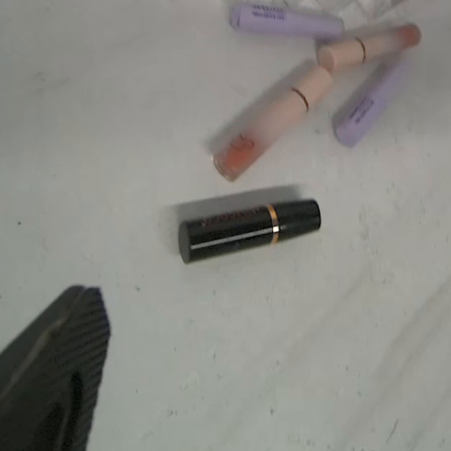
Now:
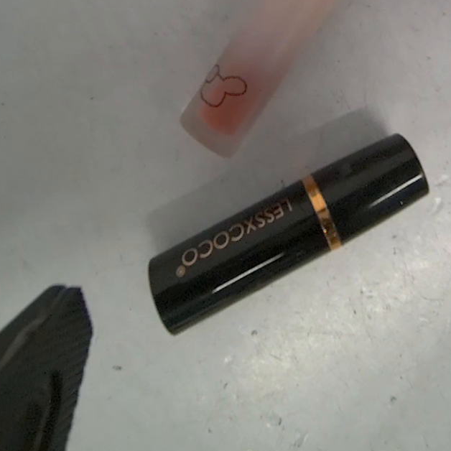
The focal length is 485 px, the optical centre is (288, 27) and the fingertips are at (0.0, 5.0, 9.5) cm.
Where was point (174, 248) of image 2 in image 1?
[197, 218]
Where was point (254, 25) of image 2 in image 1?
[259, 122]
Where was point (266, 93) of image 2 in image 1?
[256, 156]
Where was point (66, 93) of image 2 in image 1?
[160, 126]
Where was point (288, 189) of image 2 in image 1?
[258, 207]
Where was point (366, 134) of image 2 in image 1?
[292, 200]
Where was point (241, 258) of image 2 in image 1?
[233, 230]
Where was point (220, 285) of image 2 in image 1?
[221, 240]
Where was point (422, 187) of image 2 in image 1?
[317, 226]
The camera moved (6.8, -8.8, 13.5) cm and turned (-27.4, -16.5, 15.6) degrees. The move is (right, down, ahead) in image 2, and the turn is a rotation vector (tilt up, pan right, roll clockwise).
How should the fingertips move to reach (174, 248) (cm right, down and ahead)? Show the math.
In image 1: (197, 218)
Lens distortion: small
Corrected for the turn = (197, 218) rotated by (27.4, 16.5, -15.6) degrees = (360, -25)
Parallax in y = -25 - 248 = -273 px
Pixels from centre = -25 - 27 = -52 px
Depth = (focal length × move down - pixels from centre × move ahead) / parallax = (485 × (-8.8) - (-52) × 13.5) / (-273) = (-4268 - (-702)) / (-273) = -3566 / (-273) = 13.1 cm
Right of the camera ≈ -3.1 cm
Down from the camera ≈ 5.6 cm
From the fingertips = (right, down, depth) - fingertips = (-3.1, 5.6, 13.1) - (0.0, 5.0, 9.5) = (-3.1, 0.6, 3.6) cm
Between the fingers? no
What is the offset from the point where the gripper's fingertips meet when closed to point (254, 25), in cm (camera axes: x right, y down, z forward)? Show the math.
In image 1: (259, 122)
Lens distortion: small
Corrected for the turn = (259, 122) rotated by (27.4, 16.5, -15.6) degrees = (398, -130)
Parallax in y = -130 - 25 = -155 px
Pixels from centre = -130 - 27 = -157 px
Depth = (focal length × move down - pixels from centre × move ahead) / parallax = (485 × (-8.8) - (-157) × 13.5) / (-155) = (-4268 - (-2119.5)) / (-155) = -2148.5 / (-155) = 13.9 cm
Right of the camera = (x - centre x) × depth / focal length = (254 - 288) × 13.9 / 485 = -1.0 cm
Down from the camera = (y - centre y) × depth / focal length = (25 - 27) × 13.9 / 485 = -0.1 cm
From the fingertips = (right, down, depth) - fingertips = (-1.0, -0.1, 13.9) - (0.0, 5.0, 9.5) = (-1.0, -5.1, 4.4) cm
Between the fingers? no
